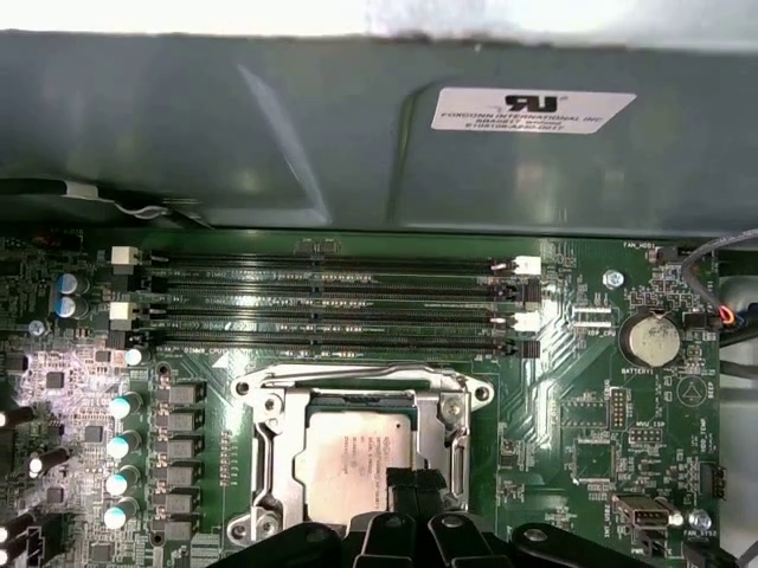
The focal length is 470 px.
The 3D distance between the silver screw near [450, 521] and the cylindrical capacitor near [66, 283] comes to 16.2 centimetres.
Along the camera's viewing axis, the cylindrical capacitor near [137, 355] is 17.6 centimetres out.
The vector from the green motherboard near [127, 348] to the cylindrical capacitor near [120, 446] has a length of 4.0 centimetres.
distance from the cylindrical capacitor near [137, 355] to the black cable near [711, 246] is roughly 21.1 centimetres
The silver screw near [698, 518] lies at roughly 18.2 centimetres from the camera.
